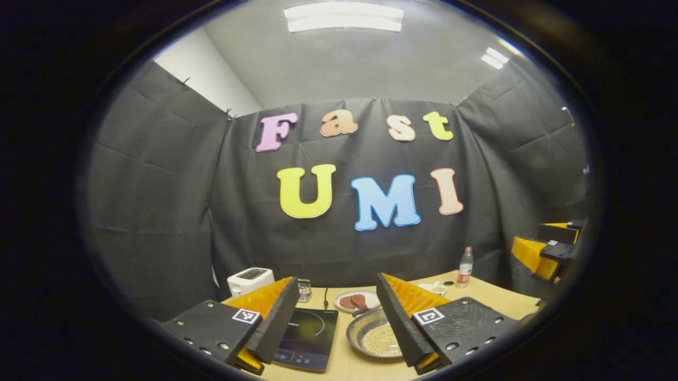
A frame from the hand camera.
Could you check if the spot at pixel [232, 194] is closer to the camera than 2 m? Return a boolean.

true

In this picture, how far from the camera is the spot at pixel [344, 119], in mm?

1078 mm

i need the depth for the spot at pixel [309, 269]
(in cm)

83.8 cm

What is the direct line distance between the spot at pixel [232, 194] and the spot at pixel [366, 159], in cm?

87.2 cm

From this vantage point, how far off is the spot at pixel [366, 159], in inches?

38.6 in

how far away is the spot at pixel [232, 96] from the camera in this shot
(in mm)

1562 mm

